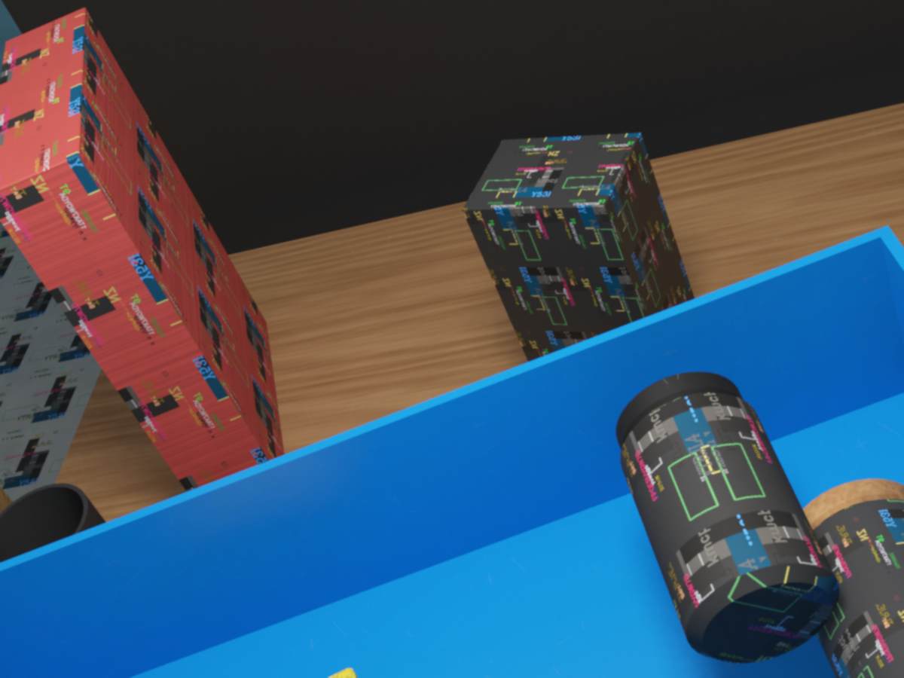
Could you estimate how far the box @ (575, 238) is from the camera?
85.3 cm.
Could you estimate how far pixel (311, 676) is from the camera?
85.9 cm.
Could you estimate how far the jar @ (723, 520) is from the camera?
67.4 cm.
Could you estimate how far pixel (399, 671) is from the camera?
83.9 cm.
Could you estimate how far pixel (241, 267) is from the camera?
121.5 cm.
Could you estimate how far pixel (90, 77) is from the camera?
90.8 cm.
Compared to pixel (850, 613), how much farther from the lens is pixel (806, 364)?
15.7 cm.
